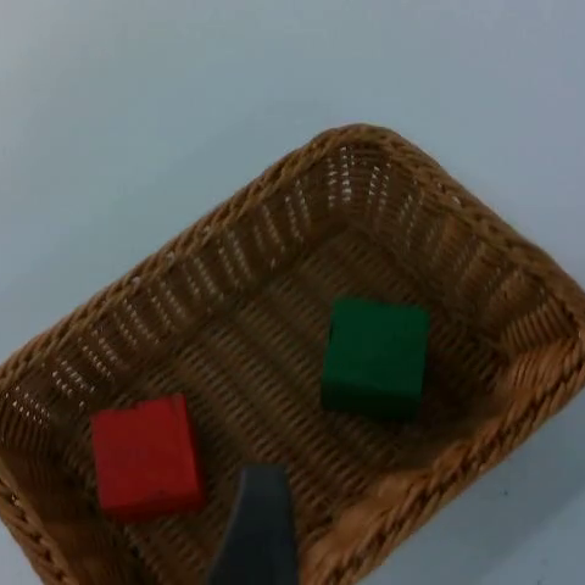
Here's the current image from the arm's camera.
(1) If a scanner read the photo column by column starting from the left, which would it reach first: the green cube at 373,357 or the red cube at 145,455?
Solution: the red cube
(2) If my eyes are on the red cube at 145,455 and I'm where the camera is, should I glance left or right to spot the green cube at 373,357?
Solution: right
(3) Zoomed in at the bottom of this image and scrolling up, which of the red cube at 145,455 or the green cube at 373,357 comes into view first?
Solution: the red cube
